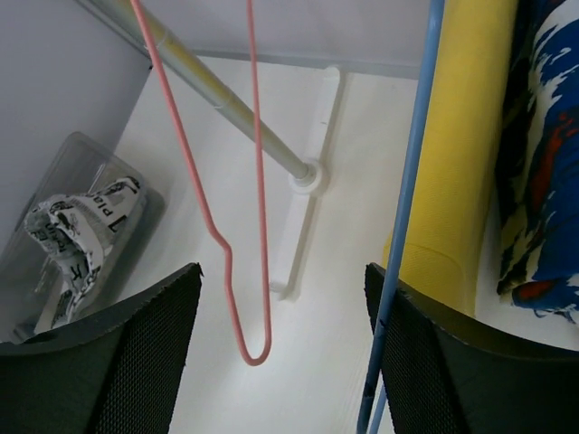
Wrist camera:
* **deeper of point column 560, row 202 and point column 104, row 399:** point column 560, row 202
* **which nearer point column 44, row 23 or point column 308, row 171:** point column 308, row 171
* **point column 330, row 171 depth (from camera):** 0.540 metres
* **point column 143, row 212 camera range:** 0.657 metres
